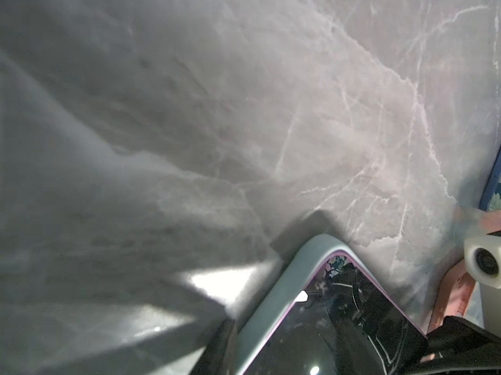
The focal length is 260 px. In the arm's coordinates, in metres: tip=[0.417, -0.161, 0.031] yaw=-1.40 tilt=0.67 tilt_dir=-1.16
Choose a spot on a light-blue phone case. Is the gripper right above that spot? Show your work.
Light-blue phone case: at (290, 286)
Going straight down, the gripper lands at: (279, 327)
Gap right in the image ≈ 0.007 m
Gap up in the image ≈ 0.013 m
Image right, in the arm's axes = (cos(yaw), sin(yaw)) = (cos(-1.40), sin(-1.40)) = (0.170, -0.985)
Image up, in the arm's axes = (-sin(yaw), cos(yaw)) = (0.985, 0.170)
Move = gap right × image right + gap up × image up = 0.007 × (0.170, -0.985) + 0.013 × (0.985, 0.170) = (0.014, -0.005) m
Goal = tip + move = (0.417, -0.161) + (0.014, -0.005) = (0.431, -0.166) m
Distance to move = √(0.014² + (-0.005)²) = 0.015 m
Lined up (within 0.02 m)? 0.015 < 0.02, so yes
